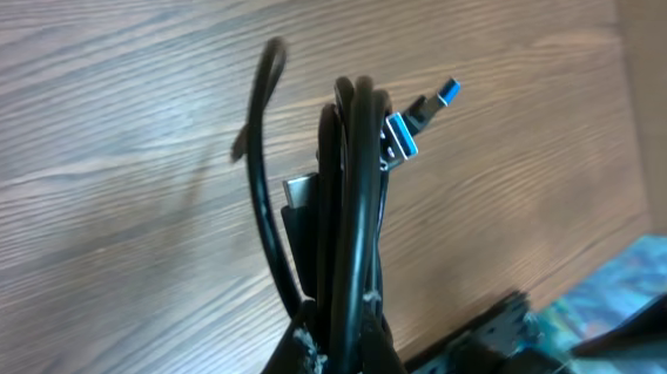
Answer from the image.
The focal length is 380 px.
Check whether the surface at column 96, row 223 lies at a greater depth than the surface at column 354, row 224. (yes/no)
yes
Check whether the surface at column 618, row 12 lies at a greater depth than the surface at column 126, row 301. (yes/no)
yes
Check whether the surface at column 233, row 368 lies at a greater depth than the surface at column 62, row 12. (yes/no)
yes
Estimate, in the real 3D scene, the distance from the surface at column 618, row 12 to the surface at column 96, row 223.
905 mm
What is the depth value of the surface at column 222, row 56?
404 mm
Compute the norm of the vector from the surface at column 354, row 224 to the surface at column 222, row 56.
377 mm
